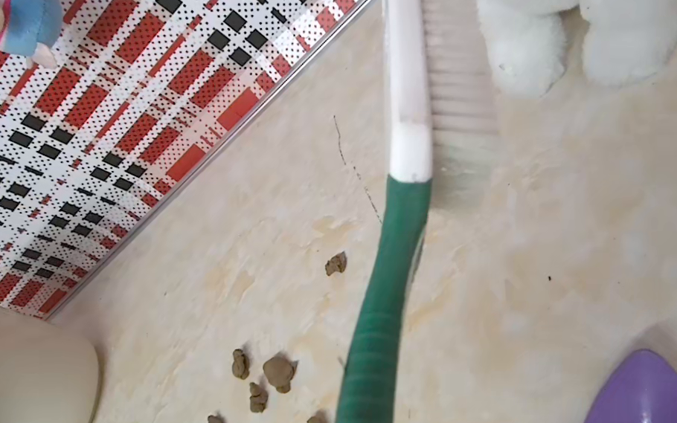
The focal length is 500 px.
Prompt: Depth of pixel (230, 179) from the viewer? [cm]
Response: Approximately 59.6 cm

Prompt: Which is nearer to the camera, would you say: pixel (72, 119) or pixel (584, 9)?
Response: Pixel (584, 9)

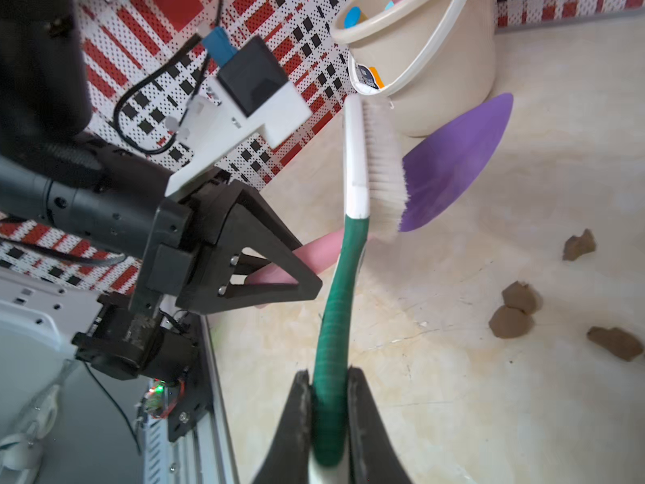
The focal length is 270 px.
Prompt: Depth of pixel (511, 78) from the viewer? [cm]
Response: Approximately 40.2 cm

Prompt: Which is nearer to the camera, would you say: pixel (32, 31) or pixel (452, 346)?
Response: Pixel (32, 31)

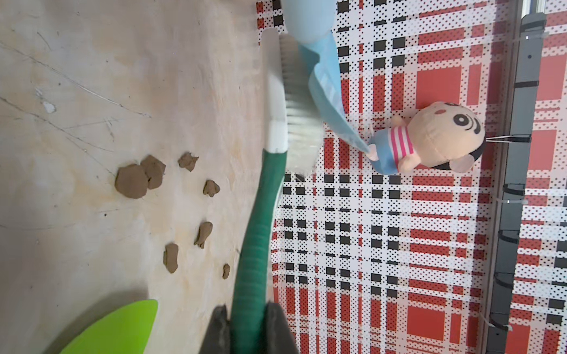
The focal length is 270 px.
Prompt: Depth of pixel (47, 331) from the viewer? [cm]
Response: Approximately 14.3 cm

Prompt: Which is nearer to the camera, would you say: pixel (157, 147) or pixel (382, 120)?
Response: Pixel (157, 147)

